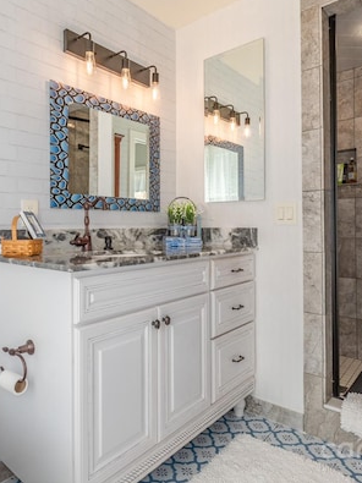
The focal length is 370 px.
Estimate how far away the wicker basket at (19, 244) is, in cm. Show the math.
Edge pixels: (18, 214), (18, 258)
True span ≈ 18.4 cm
Span in the image = 258 - 214 = 44 px
Depth = focal length × true span / span in the image = 370 × 18.4 / 44 = 154.7 cm
